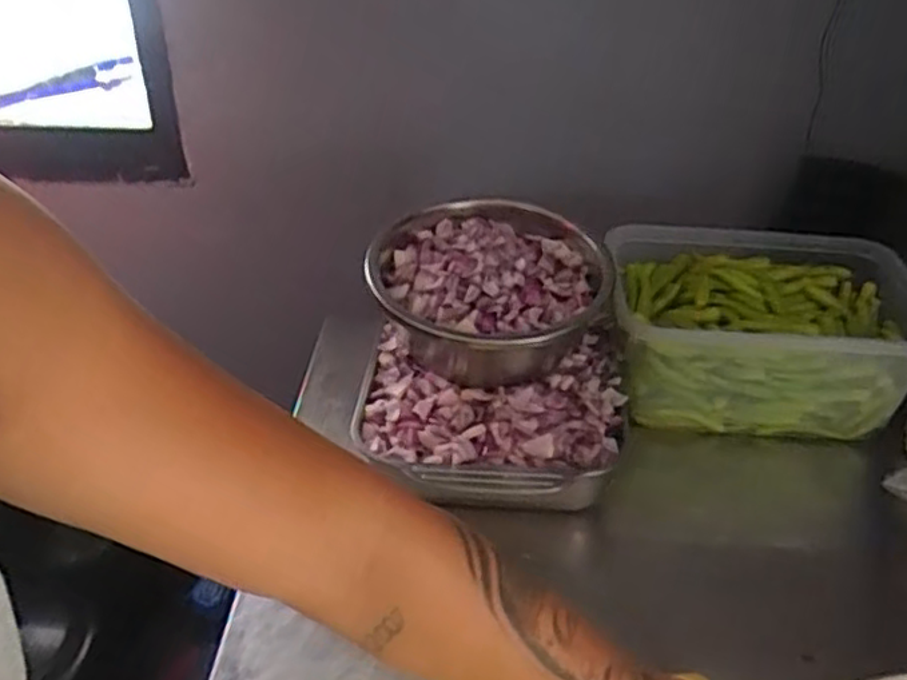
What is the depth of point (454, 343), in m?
0.78
